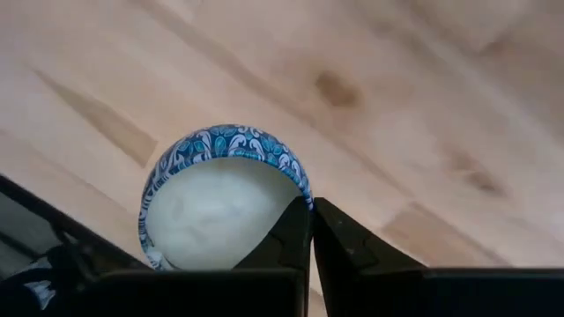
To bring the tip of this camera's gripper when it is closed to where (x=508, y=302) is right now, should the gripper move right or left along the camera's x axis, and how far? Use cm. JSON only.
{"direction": "right", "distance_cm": 1.7}

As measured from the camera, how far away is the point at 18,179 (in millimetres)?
271

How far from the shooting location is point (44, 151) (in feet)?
0.834

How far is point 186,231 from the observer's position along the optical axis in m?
0.101

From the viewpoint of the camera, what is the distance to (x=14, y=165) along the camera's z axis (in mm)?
265

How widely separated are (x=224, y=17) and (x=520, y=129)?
21.5 centimetres

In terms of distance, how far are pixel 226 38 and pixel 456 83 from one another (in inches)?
6.18

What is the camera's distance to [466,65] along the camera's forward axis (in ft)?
0.596

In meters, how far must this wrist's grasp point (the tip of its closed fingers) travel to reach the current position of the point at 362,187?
0.126

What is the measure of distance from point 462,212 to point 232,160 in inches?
8.01

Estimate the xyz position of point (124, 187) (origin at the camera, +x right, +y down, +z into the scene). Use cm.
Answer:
(-14.8, 2.6, 25.7)

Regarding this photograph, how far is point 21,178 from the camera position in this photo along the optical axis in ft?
0.886

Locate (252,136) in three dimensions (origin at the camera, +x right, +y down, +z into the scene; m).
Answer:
(-0.011, -0.008, 0.093)

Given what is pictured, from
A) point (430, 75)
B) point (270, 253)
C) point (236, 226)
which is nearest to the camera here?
point (270, 253)

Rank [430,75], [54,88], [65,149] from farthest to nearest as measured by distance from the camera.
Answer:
[65,149]
[54,88]
[430,75]

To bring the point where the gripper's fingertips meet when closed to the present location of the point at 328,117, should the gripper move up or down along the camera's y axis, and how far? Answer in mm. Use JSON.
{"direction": "up", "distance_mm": 49}

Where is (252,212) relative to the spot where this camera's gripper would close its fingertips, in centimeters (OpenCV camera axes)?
(-2.3, 0.1, -0.5)

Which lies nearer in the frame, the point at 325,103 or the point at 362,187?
the point at 325,103

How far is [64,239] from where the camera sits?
28.6cm

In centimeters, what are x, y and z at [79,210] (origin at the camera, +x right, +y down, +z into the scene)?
(-20.2, 5.0, 27.5)

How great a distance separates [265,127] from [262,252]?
0.160 m

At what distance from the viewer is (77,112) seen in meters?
0.234

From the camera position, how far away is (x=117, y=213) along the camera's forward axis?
27.0 centimetres

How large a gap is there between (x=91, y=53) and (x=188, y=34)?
0.265ft

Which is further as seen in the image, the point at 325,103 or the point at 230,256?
the point at 325,103

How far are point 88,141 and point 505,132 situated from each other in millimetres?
326

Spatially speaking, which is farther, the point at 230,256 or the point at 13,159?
the point at 13,159
